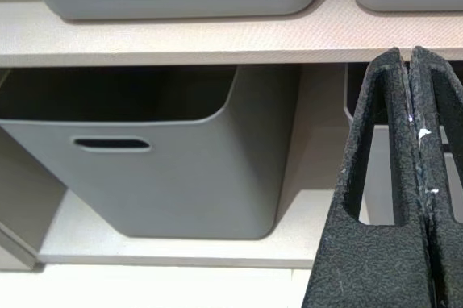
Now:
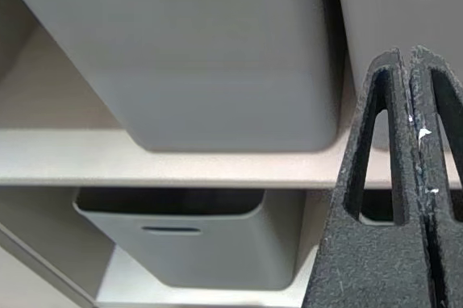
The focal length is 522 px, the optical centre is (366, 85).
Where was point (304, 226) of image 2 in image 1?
[289, 168]
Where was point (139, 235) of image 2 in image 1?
[72, 154]
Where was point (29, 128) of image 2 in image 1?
out of view
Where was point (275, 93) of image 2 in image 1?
out of view
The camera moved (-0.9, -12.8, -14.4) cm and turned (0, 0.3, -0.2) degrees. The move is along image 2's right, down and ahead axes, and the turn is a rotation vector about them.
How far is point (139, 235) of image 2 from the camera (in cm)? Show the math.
Same point in image 1: (72, 154)
Lens distortion: small
With the camera's turn undone = (72, 154) rotated by (0, -0.3, 0.2) degrees = (68, 153)
Parallax in y = 153 − 235 = -82 px
Pixels from centre = 153 − 85 = 68 px
Depth = (focal length × move down − pixels from centre × move ahead) / parallax = (522 × (-12.8) − 68 × (-14.4)) / (-82) = (-6681.6 − (-979.2)) / (-82) = -5702.4 / (-82) = 69.5 cm
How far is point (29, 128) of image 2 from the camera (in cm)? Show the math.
Same point in image 1: out of view, so can't triangulate
Estimated depth ≈ 60.8 cm
